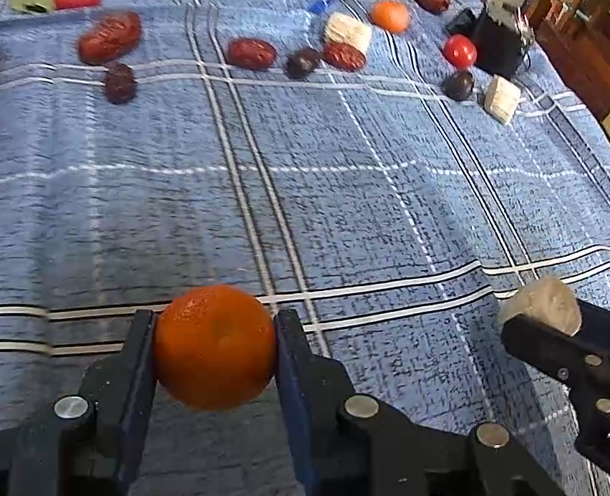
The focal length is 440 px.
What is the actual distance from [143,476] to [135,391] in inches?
3.00

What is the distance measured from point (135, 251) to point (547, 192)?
0.914ft

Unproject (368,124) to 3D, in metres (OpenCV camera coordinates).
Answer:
(0.041, -0.075, 0.264)

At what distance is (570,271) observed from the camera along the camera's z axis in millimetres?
255

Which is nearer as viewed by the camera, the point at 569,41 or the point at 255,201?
the point at 255,201

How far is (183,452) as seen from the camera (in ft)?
0.462

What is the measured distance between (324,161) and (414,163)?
0.192ft

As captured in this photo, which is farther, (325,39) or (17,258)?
(325,39)

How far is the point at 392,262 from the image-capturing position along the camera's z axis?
0.702 feet

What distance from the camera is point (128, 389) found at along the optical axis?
0.079 metres

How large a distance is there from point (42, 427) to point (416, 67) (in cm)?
34.2

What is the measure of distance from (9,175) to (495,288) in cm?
25.5

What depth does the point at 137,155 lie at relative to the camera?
199 mm

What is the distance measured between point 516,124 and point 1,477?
38.2cm

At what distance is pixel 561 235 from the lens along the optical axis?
0.882ft

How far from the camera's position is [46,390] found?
0.435 feet

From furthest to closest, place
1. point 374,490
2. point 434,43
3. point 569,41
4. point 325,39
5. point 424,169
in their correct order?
point 569,41 > point 434,43 > point 325,39 > point 424,169 > point 374,490

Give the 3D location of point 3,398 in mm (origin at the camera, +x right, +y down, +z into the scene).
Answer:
(-103, 57, 123)

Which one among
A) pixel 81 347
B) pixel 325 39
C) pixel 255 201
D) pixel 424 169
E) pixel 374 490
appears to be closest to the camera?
pixel 374 490

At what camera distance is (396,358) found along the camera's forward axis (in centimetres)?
18.7

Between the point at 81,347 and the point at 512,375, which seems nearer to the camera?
the point at 81,347

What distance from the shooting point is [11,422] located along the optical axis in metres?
0.120

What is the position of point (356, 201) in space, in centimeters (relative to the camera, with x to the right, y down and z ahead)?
(2.7, -2.3, 22.7)
